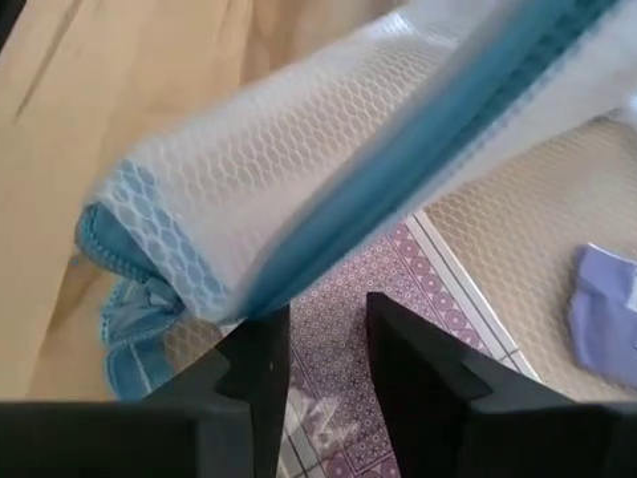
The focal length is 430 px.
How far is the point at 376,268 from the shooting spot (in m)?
0.124

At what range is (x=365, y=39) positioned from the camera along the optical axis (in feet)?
0.496

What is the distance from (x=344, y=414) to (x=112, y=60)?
0.135 metres

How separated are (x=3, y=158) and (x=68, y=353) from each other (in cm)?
6.5

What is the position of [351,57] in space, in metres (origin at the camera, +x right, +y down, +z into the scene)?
(0.011, -0.061, 0.146)

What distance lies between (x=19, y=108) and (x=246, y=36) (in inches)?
3.14

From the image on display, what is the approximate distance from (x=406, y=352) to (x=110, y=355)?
74 mm

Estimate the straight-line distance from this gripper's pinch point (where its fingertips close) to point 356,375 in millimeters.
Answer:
16

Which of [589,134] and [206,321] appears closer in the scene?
[206,321]

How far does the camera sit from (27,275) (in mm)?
110

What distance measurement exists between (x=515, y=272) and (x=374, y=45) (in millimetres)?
88

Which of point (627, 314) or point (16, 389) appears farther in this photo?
point (627, 314)

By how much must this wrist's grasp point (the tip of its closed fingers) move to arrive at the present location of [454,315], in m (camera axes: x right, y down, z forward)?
(0.034, 0.002, 0.010)

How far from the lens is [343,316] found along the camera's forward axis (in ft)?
0.380

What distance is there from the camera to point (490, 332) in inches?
4.76

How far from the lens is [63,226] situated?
0.384ft

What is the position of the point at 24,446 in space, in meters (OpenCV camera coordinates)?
(-0.024, 0.017, 0.033)

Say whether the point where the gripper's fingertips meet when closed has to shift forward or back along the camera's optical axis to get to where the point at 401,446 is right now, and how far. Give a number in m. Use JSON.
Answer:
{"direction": "back", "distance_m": 0.026}

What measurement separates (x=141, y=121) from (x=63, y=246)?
4.6 centimetres

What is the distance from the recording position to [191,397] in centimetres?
5.7

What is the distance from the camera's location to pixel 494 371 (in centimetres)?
6.8

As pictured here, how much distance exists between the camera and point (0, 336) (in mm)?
104

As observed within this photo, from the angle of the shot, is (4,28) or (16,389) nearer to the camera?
(16,389)

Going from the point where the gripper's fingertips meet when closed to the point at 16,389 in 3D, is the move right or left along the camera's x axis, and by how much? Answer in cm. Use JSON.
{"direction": "left", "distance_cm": 7.7}

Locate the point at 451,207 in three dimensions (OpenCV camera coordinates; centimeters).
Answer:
(4.1, -1.0, 13.6)
